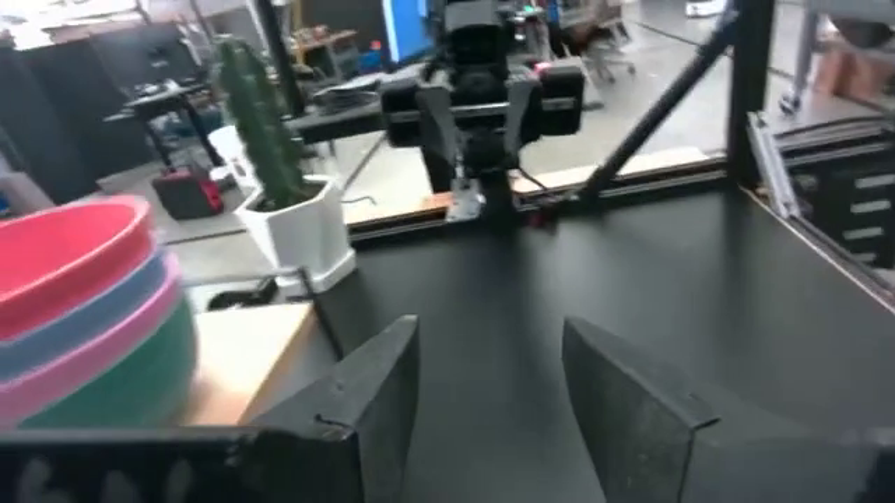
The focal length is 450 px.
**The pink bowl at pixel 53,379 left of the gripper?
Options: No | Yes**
Yes

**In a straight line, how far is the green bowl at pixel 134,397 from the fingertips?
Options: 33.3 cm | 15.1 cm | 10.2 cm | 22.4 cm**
22.4 cm

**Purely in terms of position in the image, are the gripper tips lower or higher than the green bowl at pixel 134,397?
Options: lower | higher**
higher

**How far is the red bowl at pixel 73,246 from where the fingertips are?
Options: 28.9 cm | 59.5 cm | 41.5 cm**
28.9 cm

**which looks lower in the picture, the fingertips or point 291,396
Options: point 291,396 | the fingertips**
point 291,396

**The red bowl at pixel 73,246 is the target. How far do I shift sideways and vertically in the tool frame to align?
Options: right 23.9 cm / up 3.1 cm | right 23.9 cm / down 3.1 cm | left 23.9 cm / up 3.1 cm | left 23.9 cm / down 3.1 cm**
left 23.9 cm / down 3.1 cm

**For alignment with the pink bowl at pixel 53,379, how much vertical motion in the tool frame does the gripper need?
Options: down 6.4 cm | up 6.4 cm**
down 6.4 cm

